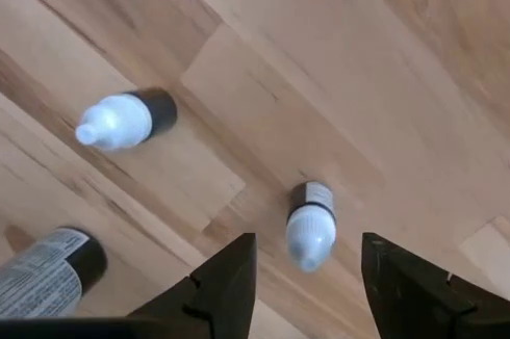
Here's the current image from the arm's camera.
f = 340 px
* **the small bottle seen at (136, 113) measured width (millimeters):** 19
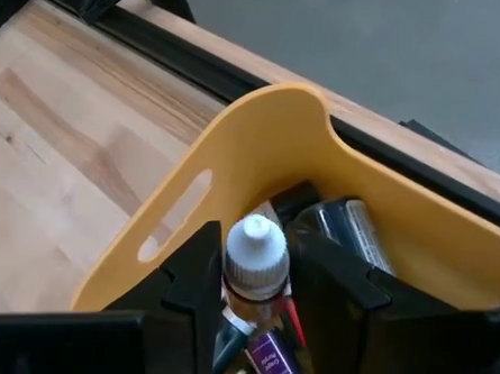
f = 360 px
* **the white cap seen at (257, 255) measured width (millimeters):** 16
